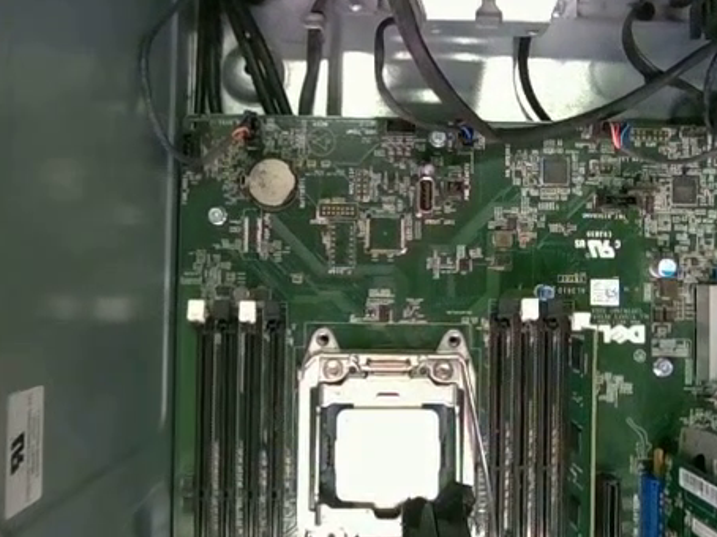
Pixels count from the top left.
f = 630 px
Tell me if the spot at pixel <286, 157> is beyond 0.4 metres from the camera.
No.
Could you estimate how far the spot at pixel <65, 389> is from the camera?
0.183 metres.
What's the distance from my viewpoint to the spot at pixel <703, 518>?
0.221 metres.
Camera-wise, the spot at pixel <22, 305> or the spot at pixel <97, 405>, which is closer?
The spot at pixel <22, 305>.
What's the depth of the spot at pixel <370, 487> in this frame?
0.262 metres.
